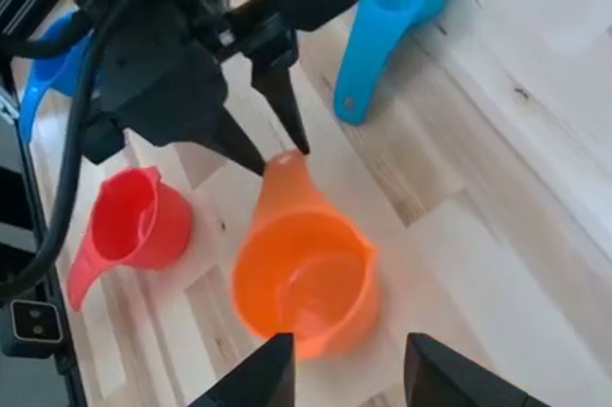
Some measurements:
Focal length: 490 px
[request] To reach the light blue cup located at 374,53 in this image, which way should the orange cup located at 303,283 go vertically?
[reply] Up.
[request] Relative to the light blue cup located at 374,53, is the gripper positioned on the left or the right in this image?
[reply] Left.
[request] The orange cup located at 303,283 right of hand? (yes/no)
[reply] No.
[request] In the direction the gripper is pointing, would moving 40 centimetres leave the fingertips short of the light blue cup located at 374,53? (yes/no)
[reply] No.
